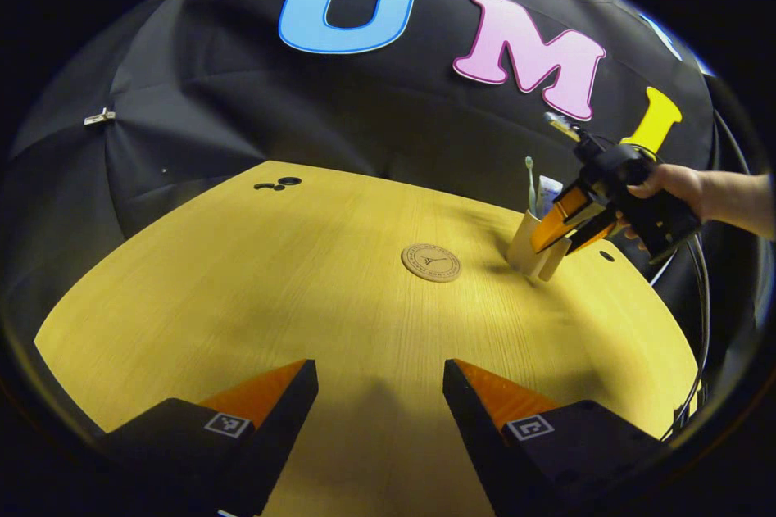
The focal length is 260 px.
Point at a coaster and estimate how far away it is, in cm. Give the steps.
Position in the image: (430, 261)
Edges: (400, 255), (461, 270)
Size in pixels = √((461 − 400)² + (270 − 255)²) = 63 px
True size ≈ 8.9 cm
Distance from the camera = focal length × true size / size in pixels = 260 × 8.9 / 63 = 36.7 cm
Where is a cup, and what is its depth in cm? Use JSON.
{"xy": [523, 245], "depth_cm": 37.0}
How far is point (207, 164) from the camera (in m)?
0.517
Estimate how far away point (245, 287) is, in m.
0.257
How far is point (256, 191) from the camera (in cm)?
45.4
